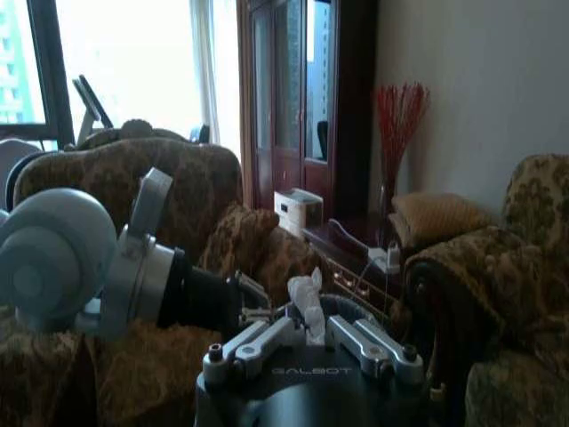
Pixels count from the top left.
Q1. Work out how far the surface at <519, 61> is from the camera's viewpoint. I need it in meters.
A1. 1.629 m

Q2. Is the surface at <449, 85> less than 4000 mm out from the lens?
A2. Yes

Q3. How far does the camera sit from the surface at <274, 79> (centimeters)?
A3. 306.1 cm

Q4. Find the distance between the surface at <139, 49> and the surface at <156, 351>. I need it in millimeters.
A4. 2704 mm

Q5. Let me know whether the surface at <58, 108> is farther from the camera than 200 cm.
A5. Yes

